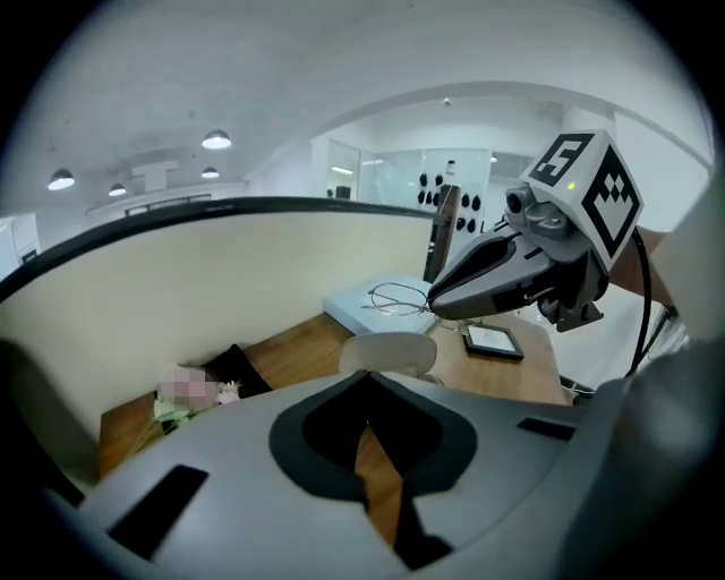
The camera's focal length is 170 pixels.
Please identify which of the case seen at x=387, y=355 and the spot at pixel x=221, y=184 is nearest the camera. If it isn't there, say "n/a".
The case seen at x=387, y=355.
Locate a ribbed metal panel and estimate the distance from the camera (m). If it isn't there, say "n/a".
n/a
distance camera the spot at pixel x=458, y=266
About 0.17 metres.
